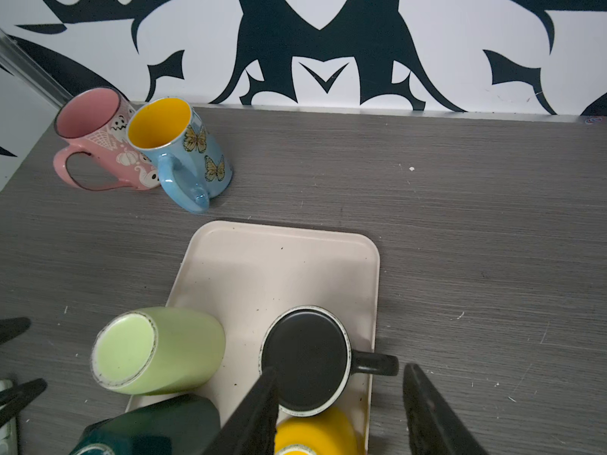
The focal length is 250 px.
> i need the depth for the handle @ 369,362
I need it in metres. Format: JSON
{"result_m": 0.222}
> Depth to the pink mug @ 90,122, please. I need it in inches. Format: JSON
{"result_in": 14.4}
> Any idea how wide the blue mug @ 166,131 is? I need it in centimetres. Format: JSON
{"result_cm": 7.9}
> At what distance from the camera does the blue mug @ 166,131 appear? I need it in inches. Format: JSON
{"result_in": 14.2}
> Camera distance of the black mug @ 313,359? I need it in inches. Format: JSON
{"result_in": 8.5}
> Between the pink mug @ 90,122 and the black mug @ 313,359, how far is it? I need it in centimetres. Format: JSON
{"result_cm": 44.4}
